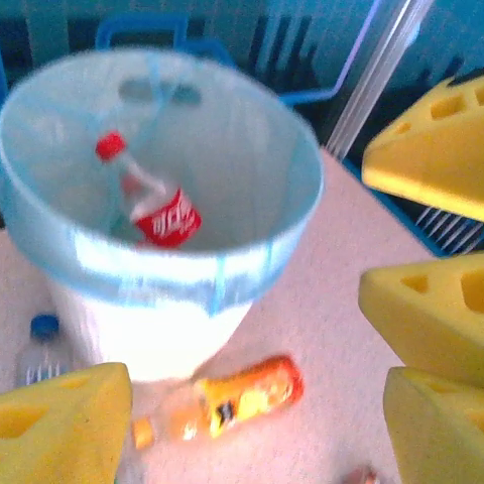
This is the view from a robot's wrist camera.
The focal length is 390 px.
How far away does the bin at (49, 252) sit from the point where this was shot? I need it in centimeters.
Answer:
Looks like 25.7 cm.
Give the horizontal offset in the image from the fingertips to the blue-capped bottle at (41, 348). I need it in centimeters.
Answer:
Approximately 24.1 cm to the left.
